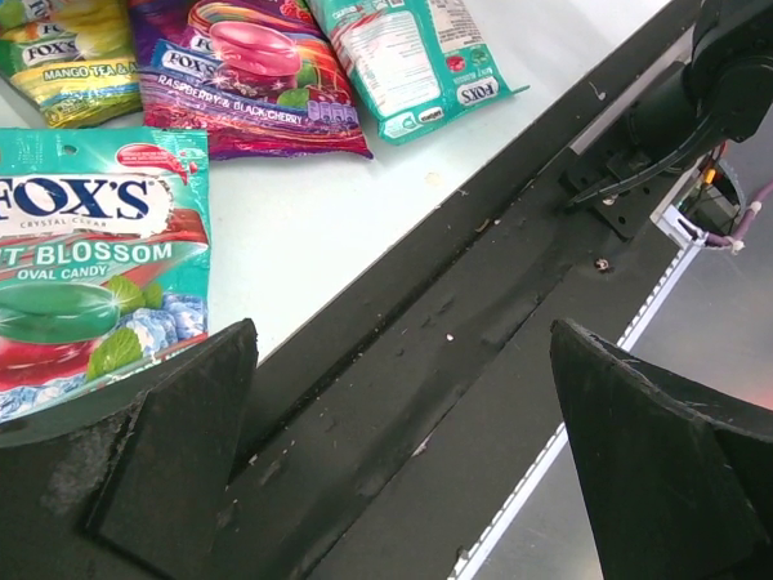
The gap between the jaw tips and the teal bag near (401, 31) is about 25.1 cm.
